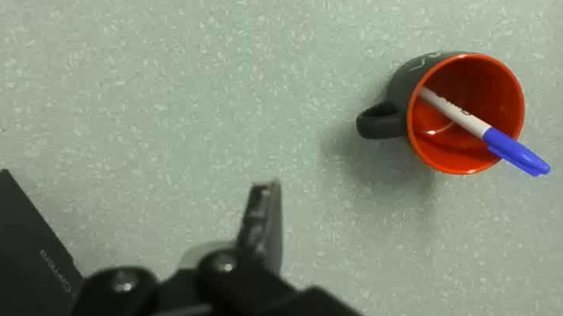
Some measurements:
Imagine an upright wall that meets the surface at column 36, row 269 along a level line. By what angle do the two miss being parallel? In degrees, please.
1
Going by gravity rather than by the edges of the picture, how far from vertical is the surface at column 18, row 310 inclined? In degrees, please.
87
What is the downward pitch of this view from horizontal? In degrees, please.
72
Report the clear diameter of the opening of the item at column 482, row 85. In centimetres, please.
8.1
